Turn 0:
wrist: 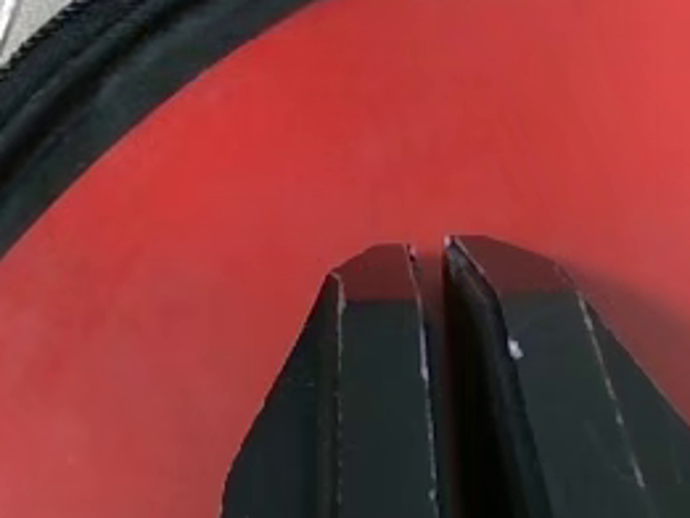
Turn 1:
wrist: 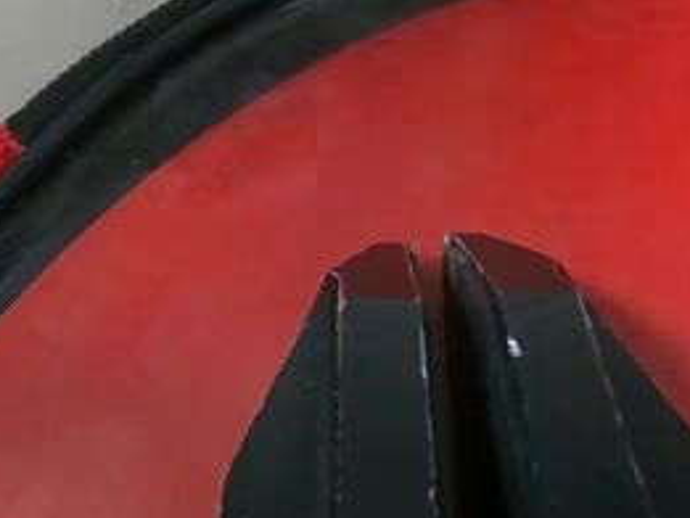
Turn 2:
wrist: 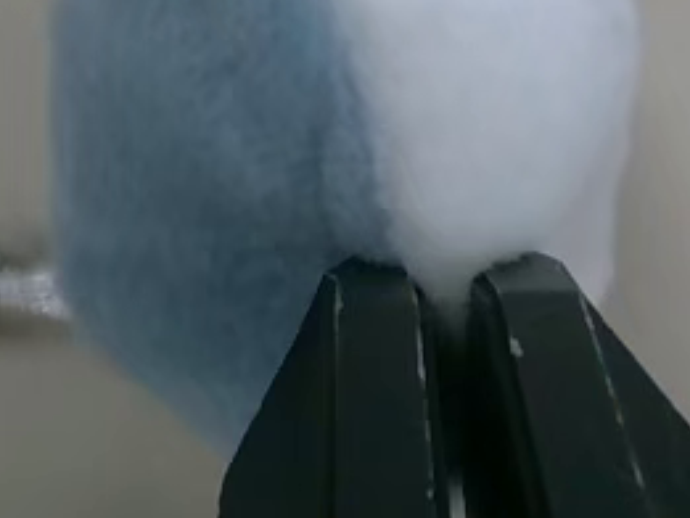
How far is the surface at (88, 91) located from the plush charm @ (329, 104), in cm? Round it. 3
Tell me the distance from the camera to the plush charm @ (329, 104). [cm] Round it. 9
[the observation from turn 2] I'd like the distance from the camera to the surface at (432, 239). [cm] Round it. 9
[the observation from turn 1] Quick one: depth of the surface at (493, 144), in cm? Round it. 11
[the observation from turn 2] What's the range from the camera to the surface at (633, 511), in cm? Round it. 7
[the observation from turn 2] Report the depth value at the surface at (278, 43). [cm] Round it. 9
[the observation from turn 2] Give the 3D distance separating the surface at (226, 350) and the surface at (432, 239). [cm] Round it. 3
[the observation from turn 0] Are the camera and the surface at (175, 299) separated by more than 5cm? yes
